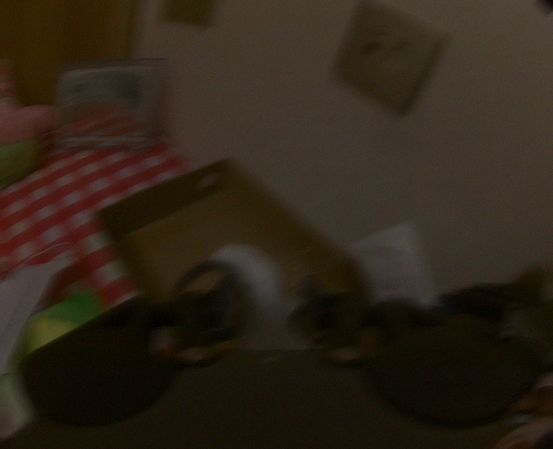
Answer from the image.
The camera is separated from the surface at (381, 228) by 10.1 inches.
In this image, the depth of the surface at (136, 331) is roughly 2.6 inches.
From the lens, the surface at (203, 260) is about 12.6 inches away.
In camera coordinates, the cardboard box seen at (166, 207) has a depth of 13.4 inches.
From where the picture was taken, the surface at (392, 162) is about 8.7 inches away.
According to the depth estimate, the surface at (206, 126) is 15.3 inches from the camera.
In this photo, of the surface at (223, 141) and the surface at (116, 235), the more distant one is the surface at (223, 141).
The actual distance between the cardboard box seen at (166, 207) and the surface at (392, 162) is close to 11.4 inches.
